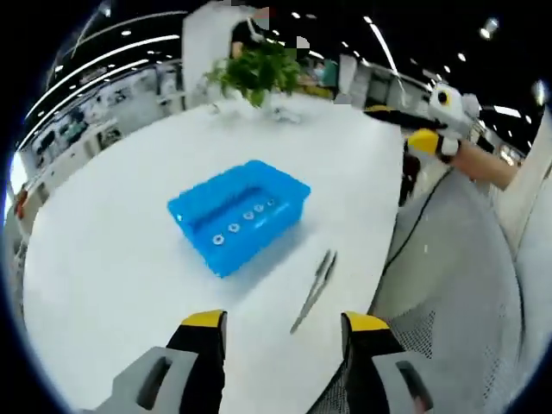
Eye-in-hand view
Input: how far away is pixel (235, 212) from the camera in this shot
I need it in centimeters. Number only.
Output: 27.0
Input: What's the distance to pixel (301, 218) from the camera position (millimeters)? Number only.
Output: 278
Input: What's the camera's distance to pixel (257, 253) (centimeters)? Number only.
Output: 22.9
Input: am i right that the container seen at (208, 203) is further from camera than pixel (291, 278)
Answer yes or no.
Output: Yes.
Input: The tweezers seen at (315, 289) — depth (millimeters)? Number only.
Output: 204
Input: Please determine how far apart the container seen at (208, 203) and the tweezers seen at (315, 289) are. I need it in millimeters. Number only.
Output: 190
